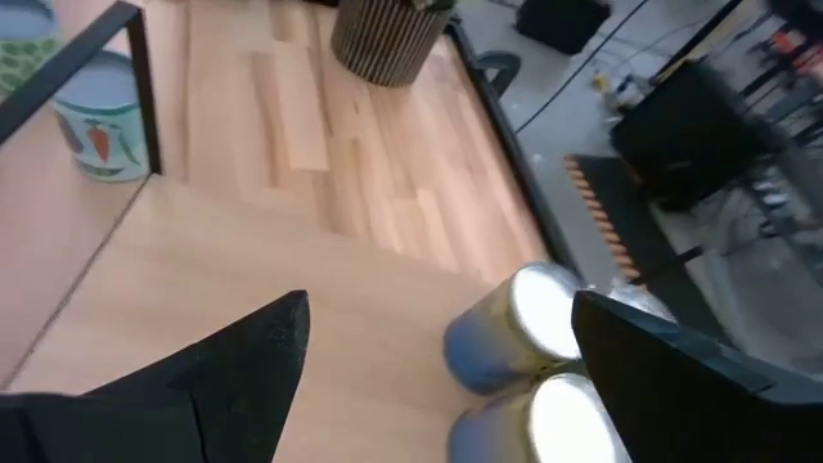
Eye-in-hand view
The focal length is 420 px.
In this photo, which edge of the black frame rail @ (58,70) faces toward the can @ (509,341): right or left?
Right
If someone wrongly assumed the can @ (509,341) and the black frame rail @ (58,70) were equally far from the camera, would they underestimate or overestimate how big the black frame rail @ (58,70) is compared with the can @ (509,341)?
Overestimate
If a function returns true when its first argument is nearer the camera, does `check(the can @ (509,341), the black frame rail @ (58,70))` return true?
No
